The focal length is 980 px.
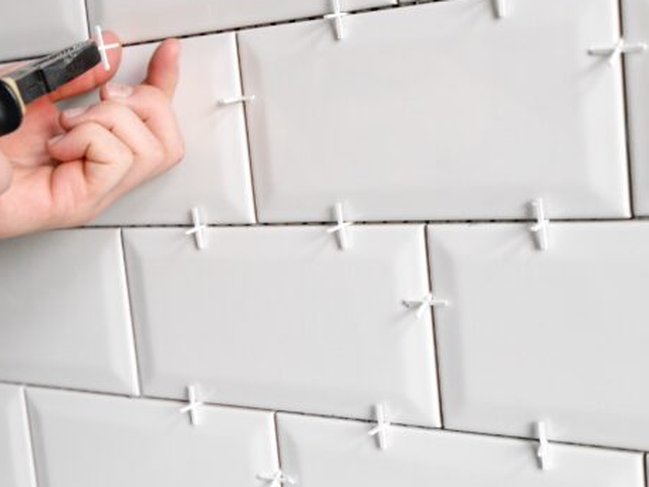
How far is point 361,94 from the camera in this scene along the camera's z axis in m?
0.63

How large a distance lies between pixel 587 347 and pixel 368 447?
17 centimetres

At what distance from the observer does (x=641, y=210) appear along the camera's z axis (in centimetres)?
56

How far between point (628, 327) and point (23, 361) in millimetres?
492

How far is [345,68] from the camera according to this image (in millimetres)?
633

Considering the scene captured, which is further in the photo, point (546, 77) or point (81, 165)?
point (81, 165)

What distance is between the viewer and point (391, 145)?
0.63 meters

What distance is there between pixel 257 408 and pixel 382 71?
260 millimetres

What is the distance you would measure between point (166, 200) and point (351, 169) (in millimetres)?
154

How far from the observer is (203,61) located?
2.24 feet

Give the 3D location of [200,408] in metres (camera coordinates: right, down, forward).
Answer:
(-0.09, 0.12, 0.73)

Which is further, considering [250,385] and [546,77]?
[250,385]

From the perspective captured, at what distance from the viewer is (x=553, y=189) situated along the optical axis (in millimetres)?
577

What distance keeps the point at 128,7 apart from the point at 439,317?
313mm

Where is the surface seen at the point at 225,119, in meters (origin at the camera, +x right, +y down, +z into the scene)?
(-0.07, -0.09, 0.68)

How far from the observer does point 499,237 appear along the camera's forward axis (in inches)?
23.6

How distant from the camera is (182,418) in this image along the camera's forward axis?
2.44ft

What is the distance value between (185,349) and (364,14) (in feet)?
0.92

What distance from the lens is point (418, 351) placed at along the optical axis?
2.10 feet

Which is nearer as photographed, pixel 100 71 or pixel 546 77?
pixel 546 77

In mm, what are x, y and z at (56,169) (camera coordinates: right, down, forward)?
(-190, -52, 691)
